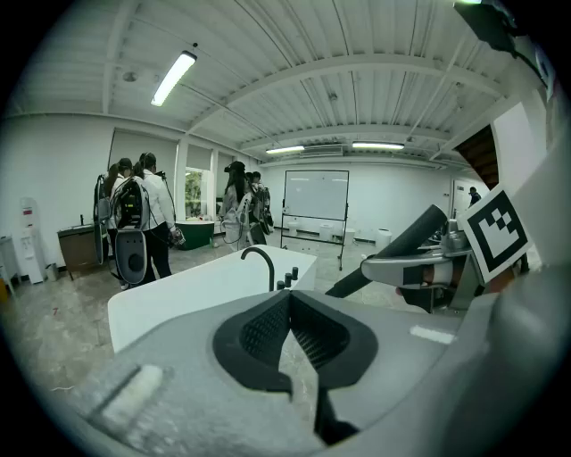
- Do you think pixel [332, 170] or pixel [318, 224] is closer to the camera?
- Pretty sure it's pixel [332, 170].
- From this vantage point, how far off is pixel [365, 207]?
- It's 3.73 m away.
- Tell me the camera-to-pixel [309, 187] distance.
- 2.41 m.
